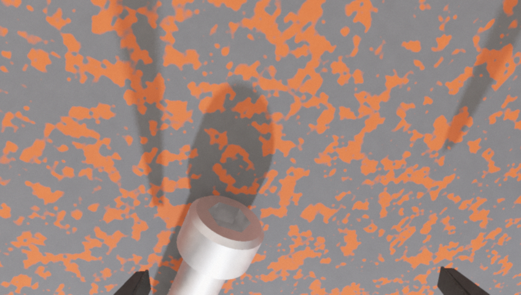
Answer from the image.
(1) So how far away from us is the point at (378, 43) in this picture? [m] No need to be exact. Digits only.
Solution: 0.09
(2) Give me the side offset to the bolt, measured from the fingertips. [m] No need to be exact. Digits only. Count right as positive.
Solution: -0.02
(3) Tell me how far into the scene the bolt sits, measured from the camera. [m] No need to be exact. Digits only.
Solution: 0.08
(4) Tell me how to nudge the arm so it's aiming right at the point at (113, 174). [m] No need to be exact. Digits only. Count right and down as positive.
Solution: (-0.06, -0.03)
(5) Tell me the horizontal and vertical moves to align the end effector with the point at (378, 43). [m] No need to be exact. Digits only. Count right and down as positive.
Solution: (0.02, -0.07)
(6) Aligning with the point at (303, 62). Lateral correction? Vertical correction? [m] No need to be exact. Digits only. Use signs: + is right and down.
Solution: (0.00, -0.07)
